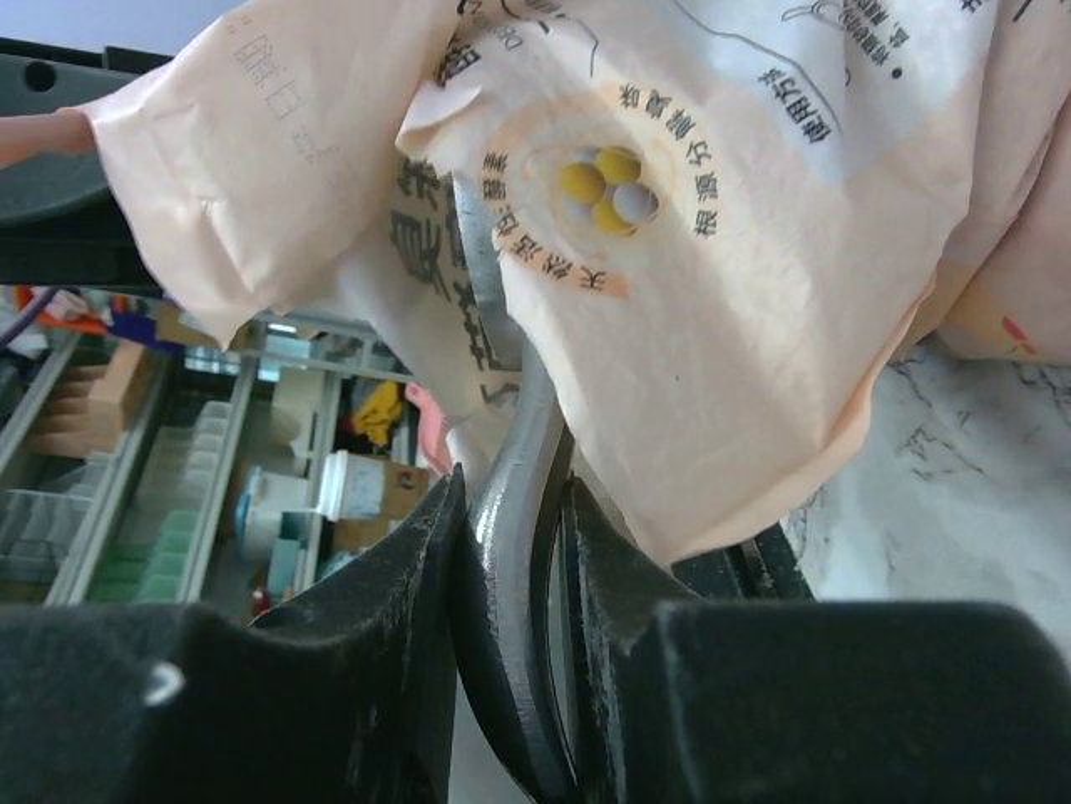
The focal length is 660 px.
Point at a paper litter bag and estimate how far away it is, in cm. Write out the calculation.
Pixel: (727, 185)
Edges: (444, 64), (915, 312)
Span in the image = √((915 − 444)² + (312 − 64)²) = 532 px
Real span ≈ 9.8 cm
Depth = focal length × real span / span in the image = 660 × 9.8 / 532 = 12.2 cm
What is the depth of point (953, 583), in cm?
19.5
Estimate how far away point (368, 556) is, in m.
0.098
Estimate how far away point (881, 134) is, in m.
0.113
